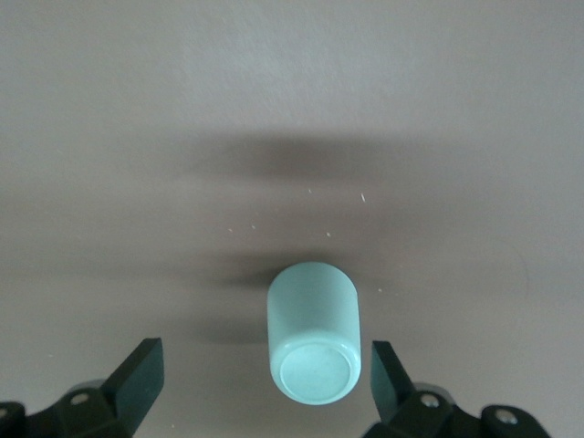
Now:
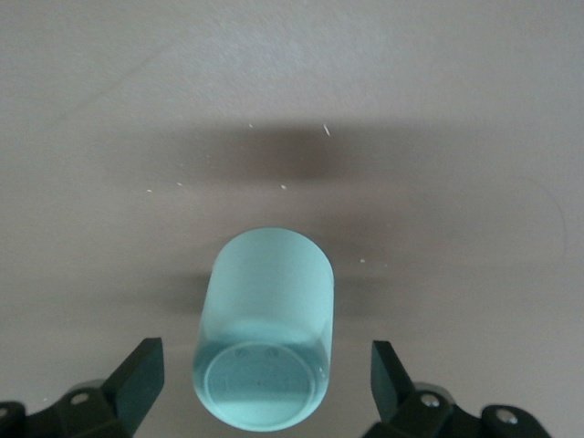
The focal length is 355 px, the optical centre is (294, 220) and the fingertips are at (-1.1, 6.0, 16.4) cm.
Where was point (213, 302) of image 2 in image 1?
[278, 317]
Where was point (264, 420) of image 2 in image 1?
[317, 396]
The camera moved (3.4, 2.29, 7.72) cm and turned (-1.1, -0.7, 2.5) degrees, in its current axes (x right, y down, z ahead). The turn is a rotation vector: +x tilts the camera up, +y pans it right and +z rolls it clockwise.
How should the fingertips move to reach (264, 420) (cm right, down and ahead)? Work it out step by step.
Same point in image 1: (317, 396)
Lens distortion: small
Corrected for the turn = (317, 396) rotated by (1.1, 0.7, -2.5) degrees = (329, 387)
Disparity in x = 329 - 264 = 65 px
Pixels from centre = 329 - 294 = 35 px
Depth = (focal length * move right - pixels from centre * move ahead) / disparity = (355 * 3.4 - 35 * 7.72) / 65 = (1207 - 270.2) / 65 = 936.8 / 65 = 14.4 cm
Right of the camera = (x - centre x) * depth / focal length = (264 - 294) * 14.4 / 355 = -1.2 cm
Down from the camera = (y - centre y) * depth / focal length = (420 - 220) * 14.4 / 355 = 8.1 cm
Offset = (right, down, depth) - fingertips = (-1.2, 8.1, 14.4) - (-1.1, 6.0, 16.4) = (-0.1, 2.1, -2.0) cm
Between the fingers? no
